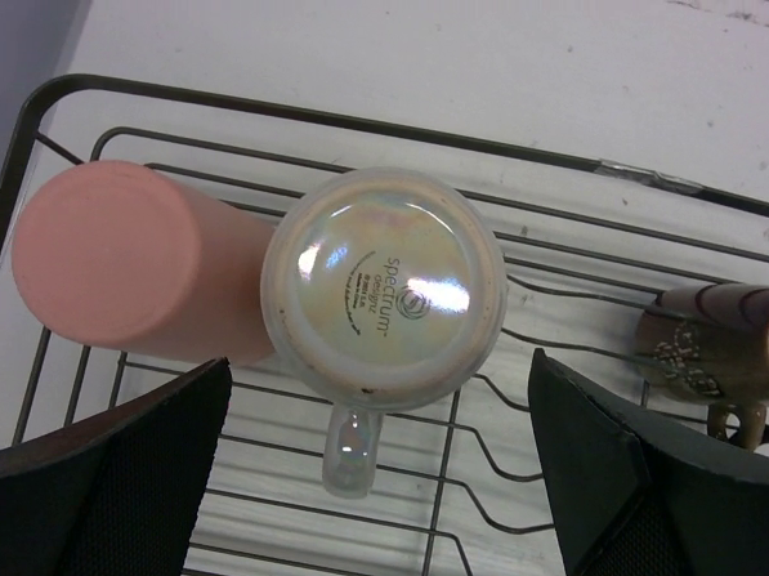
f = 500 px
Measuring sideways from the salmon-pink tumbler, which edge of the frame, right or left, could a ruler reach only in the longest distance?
right

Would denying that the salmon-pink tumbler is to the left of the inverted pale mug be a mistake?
yes

